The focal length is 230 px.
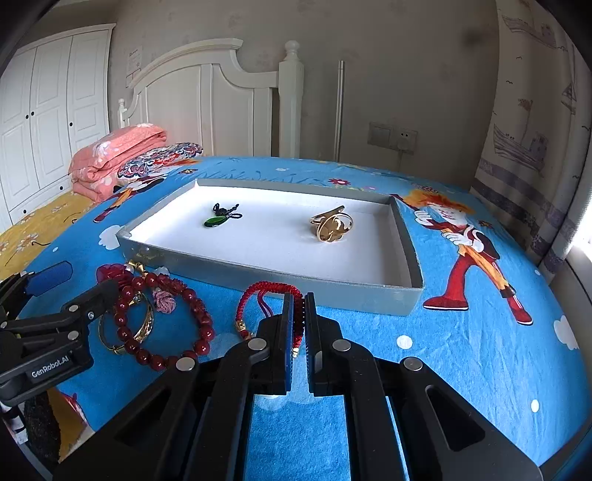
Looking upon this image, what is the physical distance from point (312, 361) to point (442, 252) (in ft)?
0.78

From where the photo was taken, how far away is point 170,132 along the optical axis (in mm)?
1041

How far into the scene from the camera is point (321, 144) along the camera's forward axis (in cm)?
82.3

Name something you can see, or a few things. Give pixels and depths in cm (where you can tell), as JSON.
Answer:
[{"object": "red cord bracelet", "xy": [262, 290]}, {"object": "curtain", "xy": [537, 148]}, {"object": "green pendant", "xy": [214, 220], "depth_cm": 25.8}, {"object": "gold ring", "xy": [333, 227]}, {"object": "grey tray", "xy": [280, 275], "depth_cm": 15.6}, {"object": "dark red bead bracelet", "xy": [167, 325]}]

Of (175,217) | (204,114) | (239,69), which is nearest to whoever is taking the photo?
(175,217)

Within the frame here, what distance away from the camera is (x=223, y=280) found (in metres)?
0.18

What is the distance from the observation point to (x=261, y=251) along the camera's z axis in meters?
0.22

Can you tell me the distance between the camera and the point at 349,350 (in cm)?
6.9

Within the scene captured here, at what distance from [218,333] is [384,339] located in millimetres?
118

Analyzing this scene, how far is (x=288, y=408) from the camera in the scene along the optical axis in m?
0.11

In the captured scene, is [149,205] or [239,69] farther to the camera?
[239,69]

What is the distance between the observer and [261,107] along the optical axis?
786 mm

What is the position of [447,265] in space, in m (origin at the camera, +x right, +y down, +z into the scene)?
(0.166, 0.023, 0.213)

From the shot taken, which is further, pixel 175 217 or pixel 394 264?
pixel 175 217

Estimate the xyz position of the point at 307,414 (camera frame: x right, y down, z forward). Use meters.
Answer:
(0.006, 0.096, 0.103)

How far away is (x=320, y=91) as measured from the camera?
71.3 centimetres

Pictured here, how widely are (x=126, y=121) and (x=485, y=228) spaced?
81.42 inches

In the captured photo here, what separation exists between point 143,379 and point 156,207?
20.9 cm
